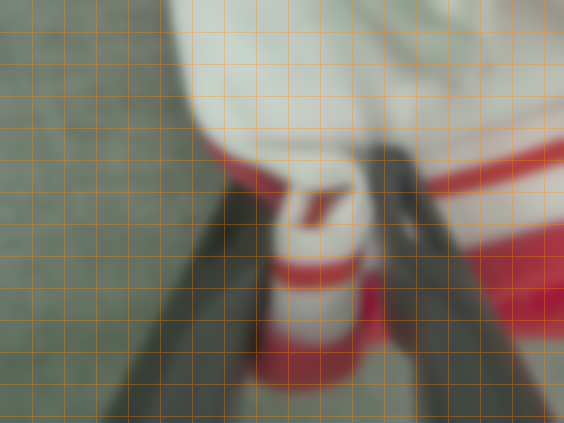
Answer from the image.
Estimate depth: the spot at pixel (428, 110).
0.089 m
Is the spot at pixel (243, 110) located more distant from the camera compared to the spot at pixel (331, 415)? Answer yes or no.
no
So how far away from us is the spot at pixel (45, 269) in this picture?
0.091 m
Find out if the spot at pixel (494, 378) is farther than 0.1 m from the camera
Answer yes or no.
no
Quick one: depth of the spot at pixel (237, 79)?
0.084 m
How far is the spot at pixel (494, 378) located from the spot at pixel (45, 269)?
0.063 m
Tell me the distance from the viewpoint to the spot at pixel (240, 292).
0.076 m
